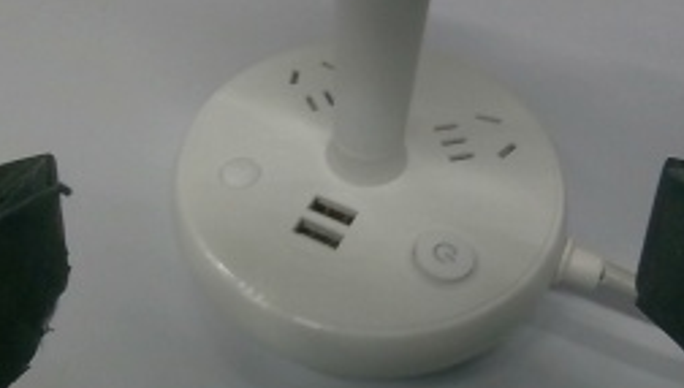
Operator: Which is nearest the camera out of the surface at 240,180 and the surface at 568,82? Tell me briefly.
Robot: The surface at 240,180, I think.
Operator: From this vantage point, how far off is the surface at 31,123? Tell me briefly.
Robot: Depth: 22.3 centimeters.
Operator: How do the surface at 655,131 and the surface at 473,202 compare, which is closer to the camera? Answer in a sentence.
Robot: The surface at 473,202 is nearer the lens.
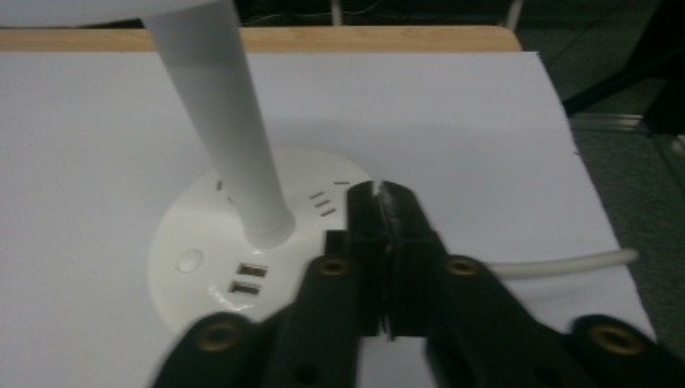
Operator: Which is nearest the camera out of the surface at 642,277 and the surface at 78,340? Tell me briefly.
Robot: The surface at 78,340, I think.
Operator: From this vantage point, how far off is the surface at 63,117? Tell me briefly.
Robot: Depth: 29.3 centimeters.
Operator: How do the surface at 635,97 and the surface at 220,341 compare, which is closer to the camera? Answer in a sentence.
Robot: The surface at 220,341 is nearer the lens.
